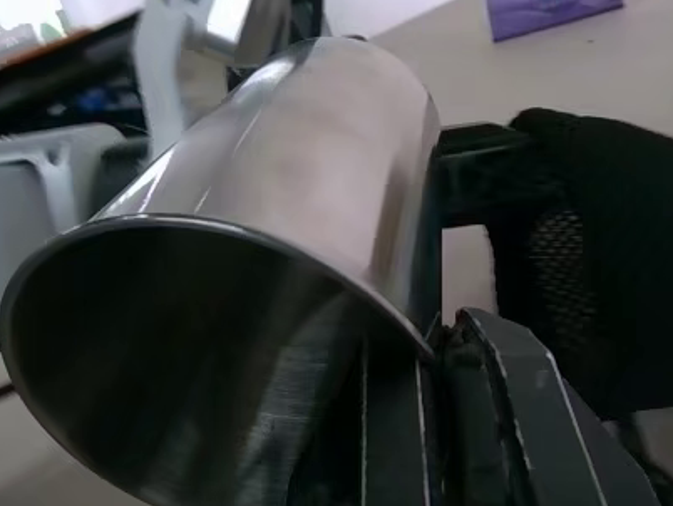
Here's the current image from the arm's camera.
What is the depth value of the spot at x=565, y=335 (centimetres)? Somewhere near 16.6 centimetres.
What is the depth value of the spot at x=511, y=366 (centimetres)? Somewhere near 7.0 centimetres.
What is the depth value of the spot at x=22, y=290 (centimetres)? Somewhere near 7.7 centimetres.
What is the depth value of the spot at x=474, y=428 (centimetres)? Somewhere near 6.6 centimetres.
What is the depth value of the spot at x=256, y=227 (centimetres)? Somewhere near 7.2 centimetres.
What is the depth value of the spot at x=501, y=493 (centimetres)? Somewhere near 6.0 centimetres.
